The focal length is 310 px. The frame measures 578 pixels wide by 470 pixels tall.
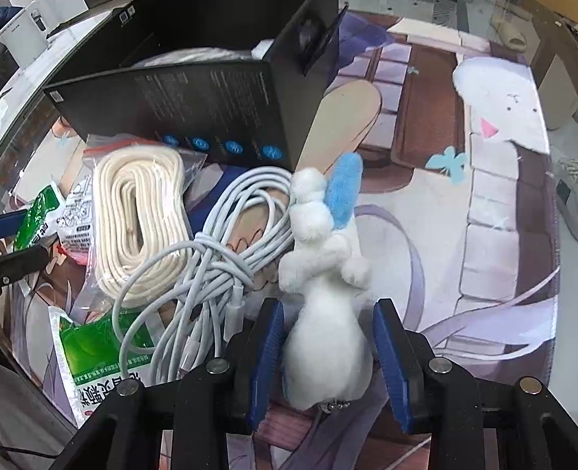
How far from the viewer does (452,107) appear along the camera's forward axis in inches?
6.71

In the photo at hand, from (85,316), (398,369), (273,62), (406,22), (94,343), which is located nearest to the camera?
(398,369)

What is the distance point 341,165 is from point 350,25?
0.632 ft

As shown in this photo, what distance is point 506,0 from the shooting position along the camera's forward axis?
0.975 meters

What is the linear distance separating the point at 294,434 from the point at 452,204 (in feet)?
0.444

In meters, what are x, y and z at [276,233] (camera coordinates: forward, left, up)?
(0.138, 0.006, 0.001)

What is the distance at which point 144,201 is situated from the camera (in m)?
0.137

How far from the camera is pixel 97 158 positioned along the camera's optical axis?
5.64 inches

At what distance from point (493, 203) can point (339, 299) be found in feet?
0.340

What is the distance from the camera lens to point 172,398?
73 millimetres

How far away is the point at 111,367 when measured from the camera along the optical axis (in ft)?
0.409

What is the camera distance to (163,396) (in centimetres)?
7.3

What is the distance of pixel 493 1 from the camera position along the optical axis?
1.005 meters

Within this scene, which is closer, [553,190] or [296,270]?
[296,270]

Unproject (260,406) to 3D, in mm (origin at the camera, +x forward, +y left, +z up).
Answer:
(73, 9, -46)

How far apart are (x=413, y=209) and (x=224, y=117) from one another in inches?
4.04

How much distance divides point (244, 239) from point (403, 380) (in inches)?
4.09

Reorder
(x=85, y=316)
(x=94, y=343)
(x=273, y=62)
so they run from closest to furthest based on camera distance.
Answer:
(x=273, y=62), (x=94, y=343), (x=85, y=316)

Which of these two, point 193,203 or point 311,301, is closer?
point 311,301

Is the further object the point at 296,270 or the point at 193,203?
the point at 193,203

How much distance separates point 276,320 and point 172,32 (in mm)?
251

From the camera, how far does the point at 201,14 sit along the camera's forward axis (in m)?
0.191

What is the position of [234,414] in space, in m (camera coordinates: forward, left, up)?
(0.066, 0.015, -0.043)
